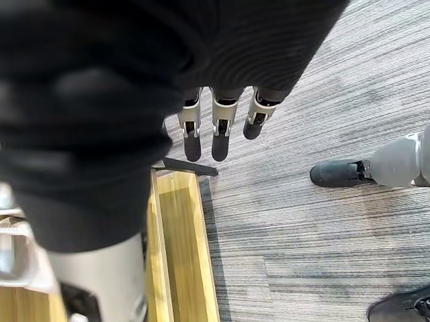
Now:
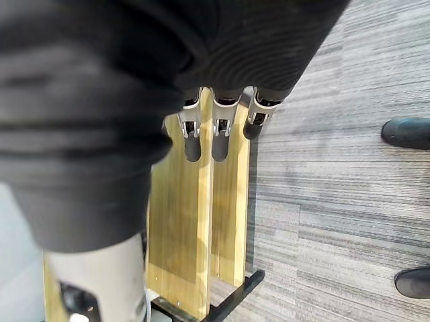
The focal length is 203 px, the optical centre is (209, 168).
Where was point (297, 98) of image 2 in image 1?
[236, 156]
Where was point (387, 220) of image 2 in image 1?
[341, 257]
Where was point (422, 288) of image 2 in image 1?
[393, 320]
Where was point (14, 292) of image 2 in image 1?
out of view
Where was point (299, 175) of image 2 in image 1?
[254, 225]
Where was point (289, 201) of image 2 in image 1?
[253, 254]
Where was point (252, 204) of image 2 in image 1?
[218, 263]
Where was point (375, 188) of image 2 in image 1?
[322, 227]
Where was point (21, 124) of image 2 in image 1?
on the gripper
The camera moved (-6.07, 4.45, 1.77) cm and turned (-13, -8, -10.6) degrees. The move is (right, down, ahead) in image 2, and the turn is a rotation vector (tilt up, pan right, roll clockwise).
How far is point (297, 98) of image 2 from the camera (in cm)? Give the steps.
In image 1: (236, 156)
Lens distortion: small
Corrected for the turn = (236, 156) rotated by (13, 8, 10.6) degrees = (274, 116)
Disparity in x = 274 − 297 = -23 px
Pixels from centre = 274 − 209 = 65 px
Depth = (focal length × move right − pixels from centre × move ahead) / disparity = (203 × (-6.07) − 65 × 1.77) / (-23) = (-1232.21 − 115.05) / (-23) = -1347.26 / (-23) = 58.6 cm
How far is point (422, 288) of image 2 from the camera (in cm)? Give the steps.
In image 1: (393, 320)
Lens distortion: too large to triangulate
Estimated depth ≈ 39.7 cm
